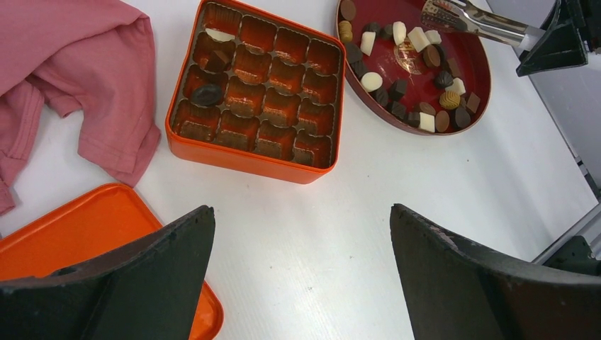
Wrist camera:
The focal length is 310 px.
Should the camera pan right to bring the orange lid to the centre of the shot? no
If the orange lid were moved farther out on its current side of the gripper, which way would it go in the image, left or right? left
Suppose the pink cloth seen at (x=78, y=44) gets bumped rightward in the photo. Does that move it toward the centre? yes
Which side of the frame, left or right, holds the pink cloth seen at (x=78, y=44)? left
